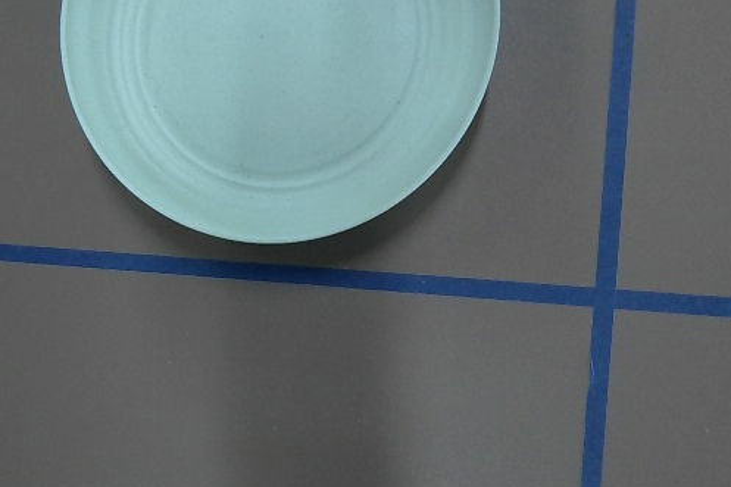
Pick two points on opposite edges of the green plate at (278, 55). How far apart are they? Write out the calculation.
Actual span ≈ 22.4 cm
Opposite edges: (63, 67), (491, 67)
Span in the image = 491 - 63 = 428 px
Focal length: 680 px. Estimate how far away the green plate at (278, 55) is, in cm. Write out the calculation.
Depth = focal length * actual span / span in the image = 680 * 22.4 / 428 = 35.6 cm
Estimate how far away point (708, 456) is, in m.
0.346
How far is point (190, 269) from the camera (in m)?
0.385
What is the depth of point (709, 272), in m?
0.347
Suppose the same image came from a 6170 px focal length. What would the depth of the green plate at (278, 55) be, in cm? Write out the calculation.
Depth = focal length * actual span / span in the image = 6170 * 22.4 / 428 = 322.9 cm
